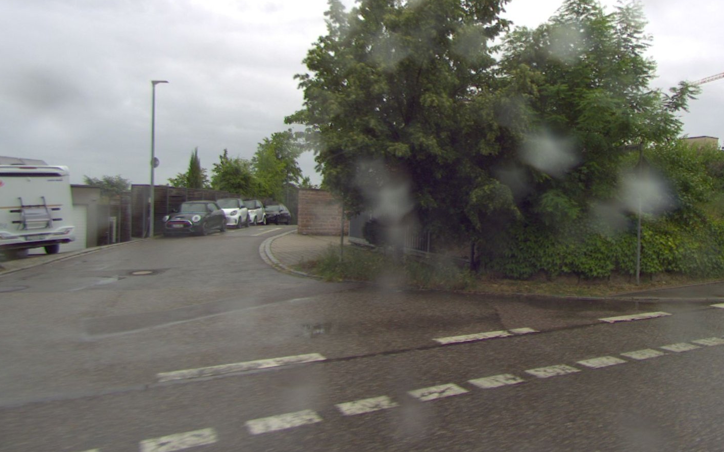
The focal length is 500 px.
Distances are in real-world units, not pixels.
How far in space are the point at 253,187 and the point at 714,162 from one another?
28.4 m

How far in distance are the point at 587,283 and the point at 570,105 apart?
3646 millimetres

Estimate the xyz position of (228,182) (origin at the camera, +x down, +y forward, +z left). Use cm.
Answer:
(-272, 3281, 845)

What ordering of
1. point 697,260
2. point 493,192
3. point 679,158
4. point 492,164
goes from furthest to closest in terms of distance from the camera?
point 679,158
point 697,260
point 492,164
point 493,192

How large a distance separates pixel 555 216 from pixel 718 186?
5.93 meters

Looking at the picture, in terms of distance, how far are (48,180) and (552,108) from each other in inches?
614

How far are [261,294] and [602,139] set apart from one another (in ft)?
24.3

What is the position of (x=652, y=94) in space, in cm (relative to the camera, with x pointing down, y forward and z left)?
(-278, 1051, -637)

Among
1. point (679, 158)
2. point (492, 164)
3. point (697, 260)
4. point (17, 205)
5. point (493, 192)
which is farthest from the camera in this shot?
point (17, 205)

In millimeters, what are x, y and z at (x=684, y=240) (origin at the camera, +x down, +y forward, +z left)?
(328, 10928, -7356)

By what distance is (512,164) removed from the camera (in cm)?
983

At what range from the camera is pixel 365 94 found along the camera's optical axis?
9.34 meters

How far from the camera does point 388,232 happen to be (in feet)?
36.4

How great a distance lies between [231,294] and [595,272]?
7.30 metres

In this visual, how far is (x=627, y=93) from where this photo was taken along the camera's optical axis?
1050cm

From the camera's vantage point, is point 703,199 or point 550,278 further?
point 703,199

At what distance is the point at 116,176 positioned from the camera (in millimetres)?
81384

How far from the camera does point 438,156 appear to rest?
9.79 m

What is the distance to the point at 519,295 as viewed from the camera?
10.3 meters

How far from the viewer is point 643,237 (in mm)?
10486

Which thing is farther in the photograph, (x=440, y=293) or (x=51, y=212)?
(x=51, y=212)

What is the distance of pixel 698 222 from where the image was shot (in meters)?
11.3

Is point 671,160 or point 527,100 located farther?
point 671,160
